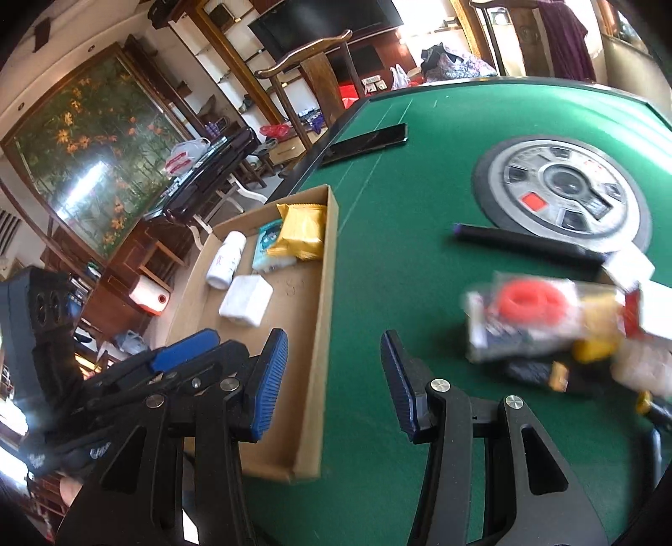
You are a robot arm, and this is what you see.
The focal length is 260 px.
camera depth of the dark pen @ (525, 244) ... 16.9 centimeters.
3D dist the surface at (366, 476) to the dark pen @ (525, 244) ... 21.4 centimeters.
the surface at (474, 245) distance from lens ... 20.3 centimeters.
Euclidean distance the surface at (265, 100) to the surface at (474, 245) ... 290.9 centimeters.
